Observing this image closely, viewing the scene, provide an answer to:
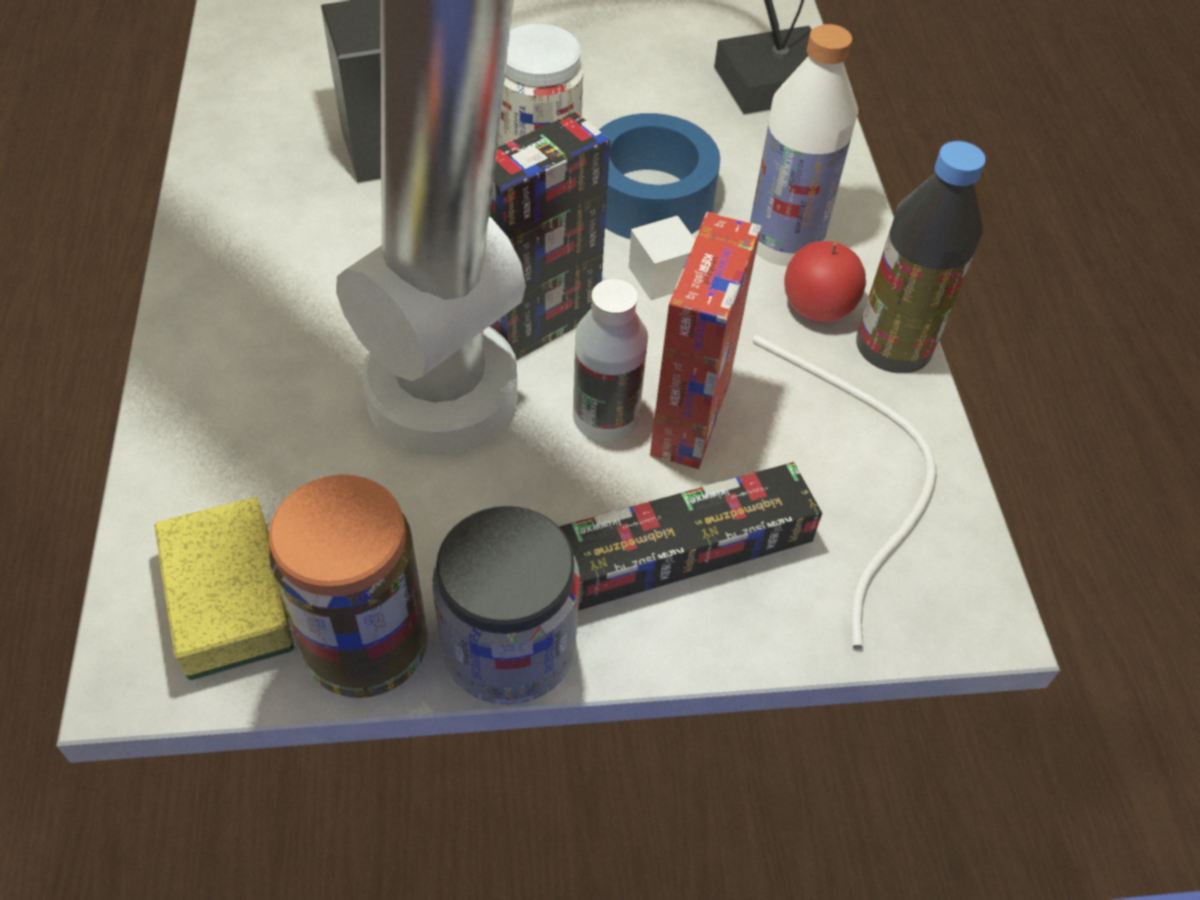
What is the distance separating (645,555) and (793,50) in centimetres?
58.9

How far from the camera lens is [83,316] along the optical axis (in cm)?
216.5

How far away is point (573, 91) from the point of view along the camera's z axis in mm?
914

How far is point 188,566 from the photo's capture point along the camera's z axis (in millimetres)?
742

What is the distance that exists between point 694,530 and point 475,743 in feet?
3.378

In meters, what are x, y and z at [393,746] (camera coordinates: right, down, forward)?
(-0.300, 0.430, 1.690)

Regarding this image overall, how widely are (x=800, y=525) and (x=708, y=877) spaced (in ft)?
3.183

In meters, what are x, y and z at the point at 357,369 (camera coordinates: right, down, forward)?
(-0.186, -0.062, 0.891)

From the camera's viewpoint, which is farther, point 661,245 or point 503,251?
point 661,245

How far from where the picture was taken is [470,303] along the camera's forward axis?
0.757 meters

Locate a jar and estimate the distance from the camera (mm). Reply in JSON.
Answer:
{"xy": [506, 604], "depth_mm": 654}

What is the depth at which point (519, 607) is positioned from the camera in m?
0.653

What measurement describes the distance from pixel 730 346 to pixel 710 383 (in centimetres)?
4.8

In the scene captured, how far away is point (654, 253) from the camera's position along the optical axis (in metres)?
0.921

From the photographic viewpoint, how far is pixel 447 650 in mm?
706

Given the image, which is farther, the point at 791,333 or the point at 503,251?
the point at 791,333

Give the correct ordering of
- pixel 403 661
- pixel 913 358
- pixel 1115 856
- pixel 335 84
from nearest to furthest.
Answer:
pixel 403 661, pixel 913 358, pixel 335 84, pixel 1115 856

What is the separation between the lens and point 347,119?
963mm
